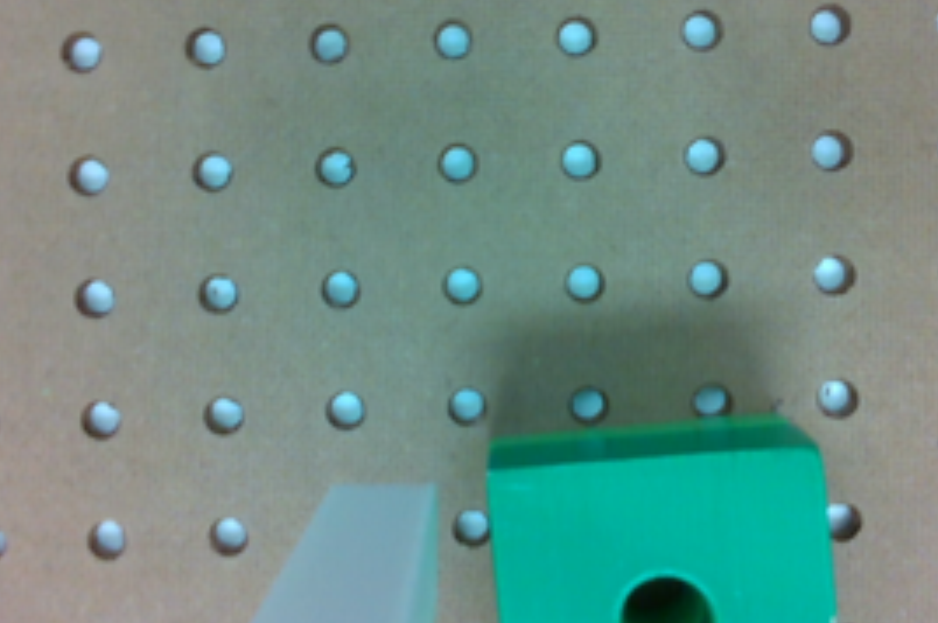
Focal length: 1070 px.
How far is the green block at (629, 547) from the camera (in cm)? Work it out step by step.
Physical size ≈ 5.9 cm
Endpoints: (496, 556), (828, 535)
Apparent size = √((828 − 496)² + (556 − 535)²) = 333 px
Distance from the camera = focal length × physical size / apparent size = 1070 × 5.9 / 333 = 19.0 cm
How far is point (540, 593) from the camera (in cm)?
19.2
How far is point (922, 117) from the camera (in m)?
0.218
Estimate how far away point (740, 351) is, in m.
0.220
